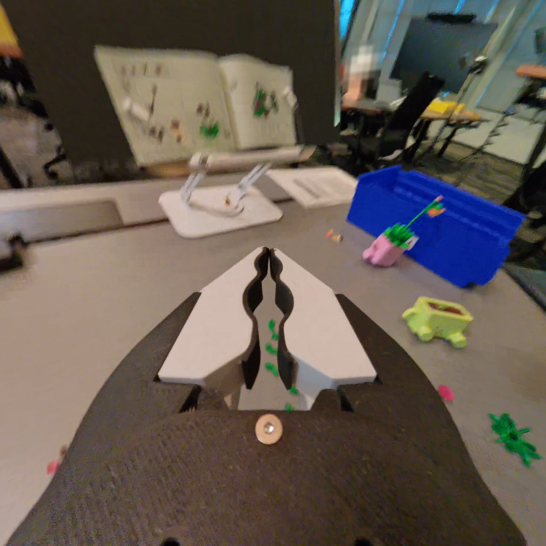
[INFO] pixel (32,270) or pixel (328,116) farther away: Pixel (328,116).
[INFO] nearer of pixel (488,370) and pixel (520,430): Pixel (520,430).
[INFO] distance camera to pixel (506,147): 4849 mm.
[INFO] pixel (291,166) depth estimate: 1450 mm.
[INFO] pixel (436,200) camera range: 356 mm.
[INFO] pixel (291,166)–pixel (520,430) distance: 1477 mm.
